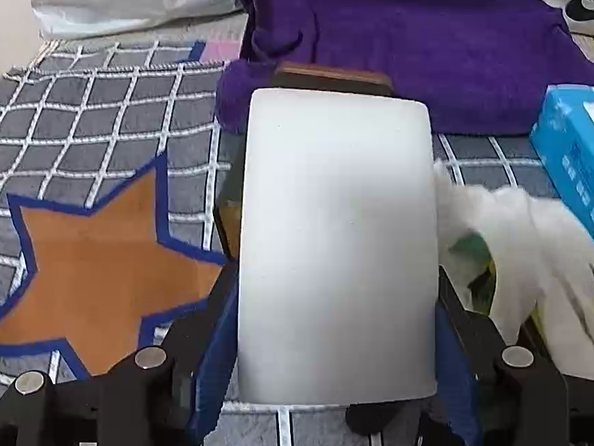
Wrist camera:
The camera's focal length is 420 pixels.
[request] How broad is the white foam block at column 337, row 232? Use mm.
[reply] 49 mm
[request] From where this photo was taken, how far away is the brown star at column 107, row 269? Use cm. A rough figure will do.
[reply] 22 cm
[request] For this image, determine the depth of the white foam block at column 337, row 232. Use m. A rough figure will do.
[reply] 0.10 m
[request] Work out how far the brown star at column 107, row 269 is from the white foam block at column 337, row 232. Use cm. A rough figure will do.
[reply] 19 cm
